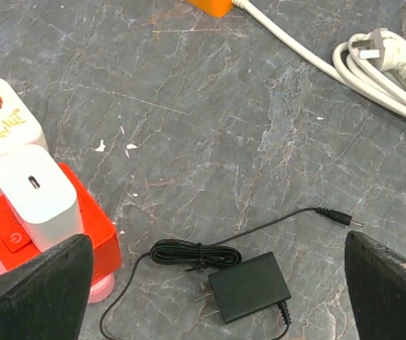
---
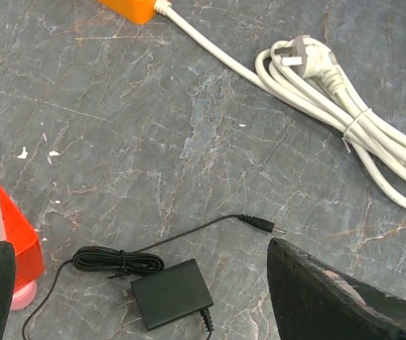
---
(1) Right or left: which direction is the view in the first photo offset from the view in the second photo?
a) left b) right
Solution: a
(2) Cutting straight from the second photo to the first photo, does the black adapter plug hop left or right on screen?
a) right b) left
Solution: a
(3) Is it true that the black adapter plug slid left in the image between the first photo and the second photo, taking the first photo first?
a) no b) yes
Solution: b
